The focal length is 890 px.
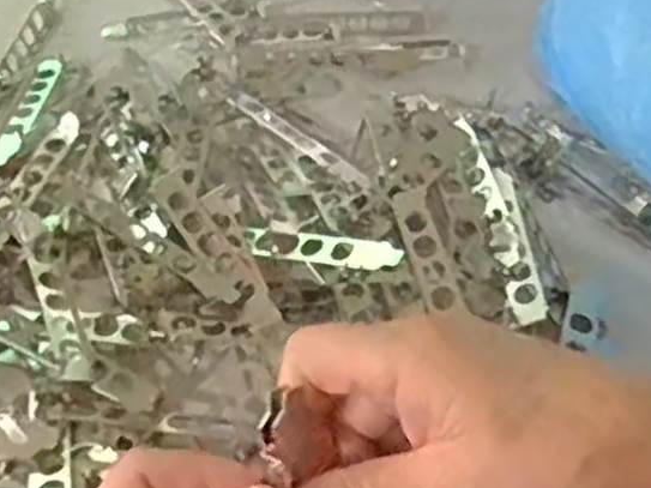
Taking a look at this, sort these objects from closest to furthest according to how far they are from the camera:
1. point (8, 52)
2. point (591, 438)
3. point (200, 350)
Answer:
point (591, 438), point (200, 350), point (8, 52)

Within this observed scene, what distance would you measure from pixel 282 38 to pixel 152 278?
0.244 metres

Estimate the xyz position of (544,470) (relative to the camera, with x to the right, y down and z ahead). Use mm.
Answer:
(66, 68, 267)

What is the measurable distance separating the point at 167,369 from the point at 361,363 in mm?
193

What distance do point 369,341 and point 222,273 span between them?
20.0cm

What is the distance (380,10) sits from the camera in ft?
2.210

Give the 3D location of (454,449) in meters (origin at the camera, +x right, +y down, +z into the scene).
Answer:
(0.041, 0.064, 0.280)

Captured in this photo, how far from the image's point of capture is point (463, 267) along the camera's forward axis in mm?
488

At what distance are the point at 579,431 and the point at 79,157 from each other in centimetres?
38.5

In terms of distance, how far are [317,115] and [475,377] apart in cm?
34.9

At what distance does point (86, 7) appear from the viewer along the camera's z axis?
68.2 cm

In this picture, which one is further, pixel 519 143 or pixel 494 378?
pixel 519 143

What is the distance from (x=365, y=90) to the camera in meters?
0.615

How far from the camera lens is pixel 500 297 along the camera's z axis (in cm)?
48.2

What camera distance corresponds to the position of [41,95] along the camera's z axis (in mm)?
588

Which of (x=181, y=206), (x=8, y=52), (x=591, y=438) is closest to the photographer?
(x=591, y=438)

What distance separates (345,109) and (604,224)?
18.7 cm

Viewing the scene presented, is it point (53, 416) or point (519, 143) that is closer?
point (53, 416)

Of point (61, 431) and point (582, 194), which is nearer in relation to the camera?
point (61, 431)

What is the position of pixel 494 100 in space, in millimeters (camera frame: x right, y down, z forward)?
(113, -96, 598)

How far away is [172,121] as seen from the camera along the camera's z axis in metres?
0.561

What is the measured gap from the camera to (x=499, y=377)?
0.279m

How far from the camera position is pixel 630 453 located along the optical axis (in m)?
0.271
